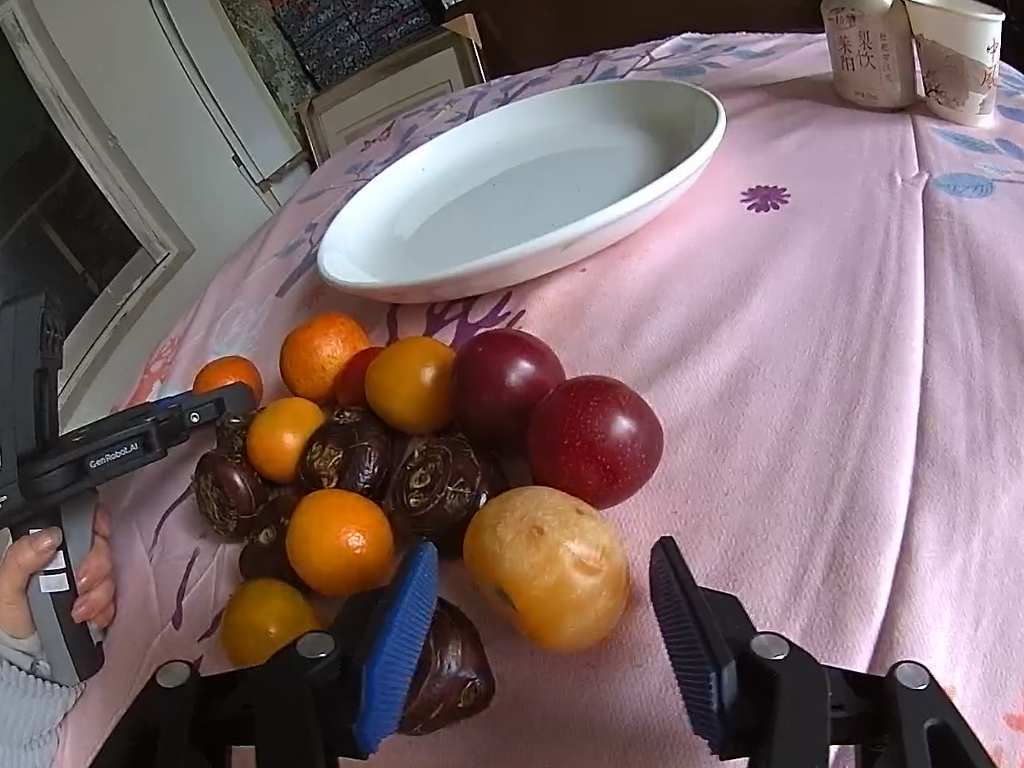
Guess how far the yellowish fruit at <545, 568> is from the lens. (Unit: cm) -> 10.6 centimetres
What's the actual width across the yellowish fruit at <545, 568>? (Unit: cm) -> 4.2 centimetres
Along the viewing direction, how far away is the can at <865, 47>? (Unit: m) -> 0.208 metres
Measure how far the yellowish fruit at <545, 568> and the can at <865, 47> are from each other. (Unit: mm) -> 357 millimetres
